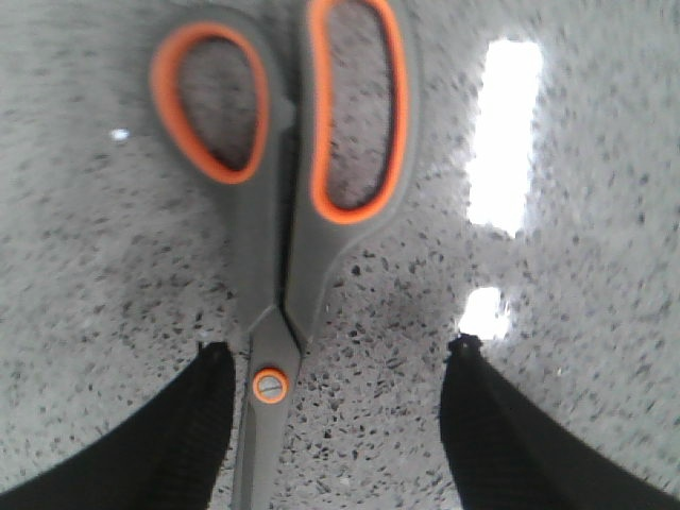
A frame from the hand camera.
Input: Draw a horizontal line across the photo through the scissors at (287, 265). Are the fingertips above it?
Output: No.
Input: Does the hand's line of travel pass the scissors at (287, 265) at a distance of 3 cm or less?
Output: Yes
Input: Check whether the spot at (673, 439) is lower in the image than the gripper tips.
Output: Yes.
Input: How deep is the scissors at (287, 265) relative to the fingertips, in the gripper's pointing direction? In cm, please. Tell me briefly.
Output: About 4.3 cm.
